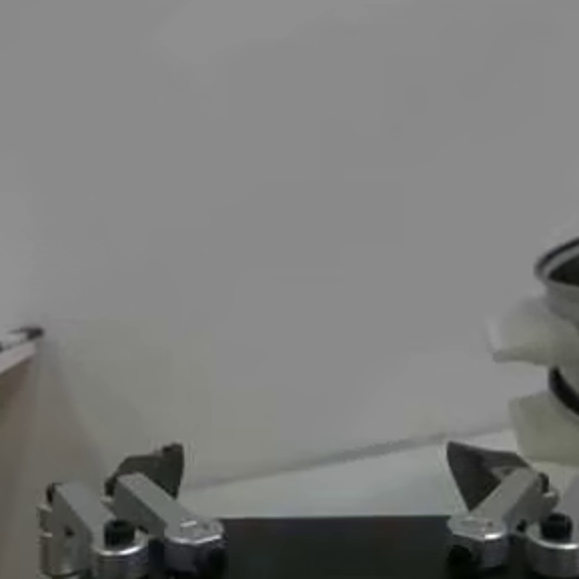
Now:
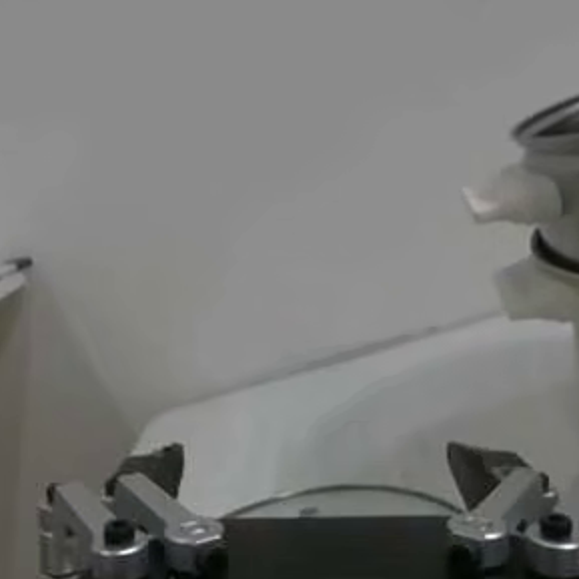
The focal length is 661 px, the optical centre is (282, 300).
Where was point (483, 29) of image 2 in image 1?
[509, 146]
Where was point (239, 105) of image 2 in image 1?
[264, 198]
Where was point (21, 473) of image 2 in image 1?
[6, 545]
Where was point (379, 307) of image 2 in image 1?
[387, 408]
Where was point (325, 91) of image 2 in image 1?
[349, 192]
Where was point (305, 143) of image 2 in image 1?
[325, 240]
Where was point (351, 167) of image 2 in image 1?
[369, 267]
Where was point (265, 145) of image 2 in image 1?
[286, 238]
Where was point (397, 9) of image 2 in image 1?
[426, 120]
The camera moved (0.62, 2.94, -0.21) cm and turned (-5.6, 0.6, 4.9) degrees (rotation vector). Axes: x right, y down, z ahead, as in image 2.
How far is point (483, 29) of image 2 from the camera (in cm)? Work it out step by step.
In image 1: (509, 146)
Lens distortion: small
Corrected for the turn = (509, 146) rotated by (5.6, -0.6, -4.9) degrees = (491, 58)
Disparity in y = 58 - 29 = 29 px
Pixels from centre = 58 - 300 = -242 px
Depth = (focal length * move down - pixels from centre * move ahead) / disparity = (661 * 2.94 - (-242) * (-0.21)) / 29 = (1943.34 - 50.82) / 29 = 1892.52 / 29 = 65.3 cm
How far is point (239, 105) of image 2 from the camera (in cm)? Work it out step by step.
In image 1: (264, 198)
Lens distortion: small
Corrected for the turn = (264, 198) rotated by (5.6, -0.6, -4.9) degrees = (245, 133)
Disparity in y = 133 - 105 = 28 px
Pixels from centre = 133 - 300 = -167 px
Depth = (focal length * move down - pixels from centre * move ahead) / disparity = (661 * 2.94 - (-167) * (-0.21)) / 28 = (1943.34 - 35.07) / 28 = 1908.27 / 28 = 68.2 cm
